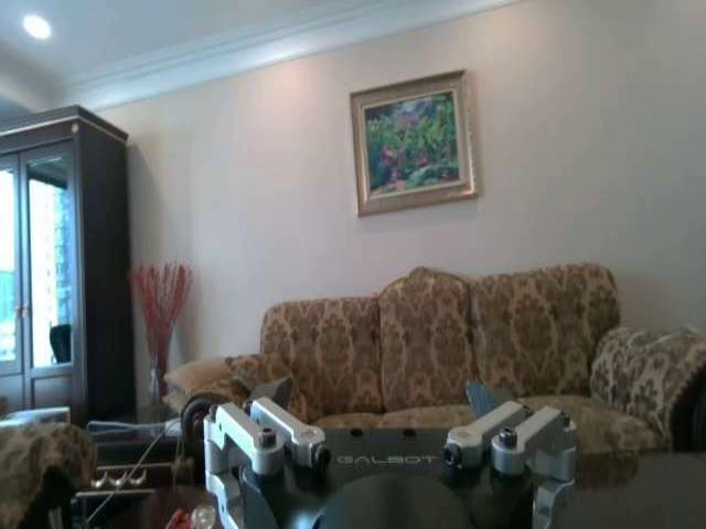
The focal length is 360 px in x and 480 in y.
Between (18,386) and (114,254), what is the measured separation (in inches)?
33.13

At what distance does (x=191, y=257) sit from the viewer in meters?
2.605

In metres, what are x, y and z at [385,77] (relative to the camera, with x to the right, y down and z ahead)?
(0.188, -0.977, 2.436)

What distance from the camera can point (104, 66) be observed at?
274.4 centimetres

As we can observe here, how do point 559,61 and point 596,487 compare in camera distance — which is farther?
point 559,61

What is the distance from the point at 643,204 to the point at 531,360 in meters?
1.060

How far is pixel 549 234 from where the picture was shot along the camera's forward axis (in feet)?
7.161

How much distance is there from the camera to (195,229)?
8.573 ft

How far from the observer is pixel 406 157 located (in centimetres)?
237.0

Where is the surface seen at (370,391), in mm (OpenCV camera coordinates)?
(67, 510, 1967)

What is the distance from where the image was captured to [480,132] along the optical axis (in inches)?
90.65

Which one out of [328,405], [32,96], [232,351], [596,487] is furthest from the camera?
[32,96]

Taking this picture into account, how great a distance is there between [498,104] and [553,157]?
42.3 centimetres

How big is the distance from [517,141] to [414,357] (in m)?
1.233

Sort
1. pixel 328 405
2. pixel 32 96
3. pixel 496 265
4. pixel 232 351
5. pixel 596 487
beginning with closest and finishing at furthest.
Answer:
pixel 596 487 < pixel 328 405 < pixel 496 265 < pixel 232 351 < pixel 32 96

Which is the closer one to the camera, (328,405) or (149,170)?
(328,405)

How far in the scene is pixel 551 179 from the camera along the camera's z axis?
2205mm

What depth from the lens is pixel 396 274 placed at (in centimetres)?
233.9

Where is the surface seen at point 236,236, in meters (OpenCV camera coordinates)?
(-0.869, -0.173, 2.552)

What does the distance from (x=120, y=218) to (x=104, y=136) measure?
0.445 meters

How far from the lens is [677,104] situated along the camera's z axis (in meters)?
2.105

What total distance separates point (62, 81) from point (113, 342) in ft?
5.563

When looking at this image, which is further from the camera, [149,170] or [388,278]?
[149,170]
